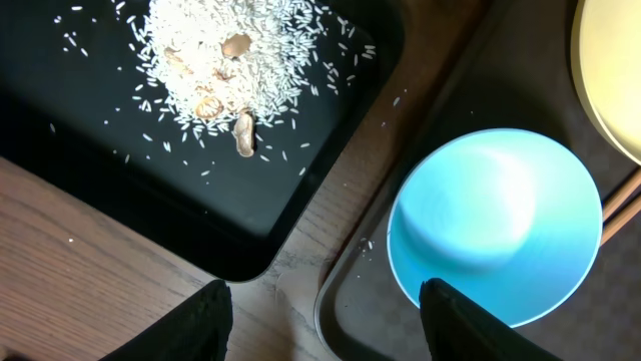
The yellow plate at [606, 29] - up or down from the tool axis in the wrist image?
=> Up
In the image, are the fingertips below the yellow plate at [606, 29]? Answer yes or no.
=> Yes
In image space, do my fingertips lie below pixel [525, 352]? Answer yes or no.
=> No
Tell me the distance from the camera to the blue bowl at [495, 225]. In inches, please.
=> 8.9 in
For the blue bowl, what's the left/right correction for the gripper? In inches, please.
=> 4.8 in right
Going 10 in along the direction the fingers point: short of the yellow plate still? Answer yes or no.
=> No
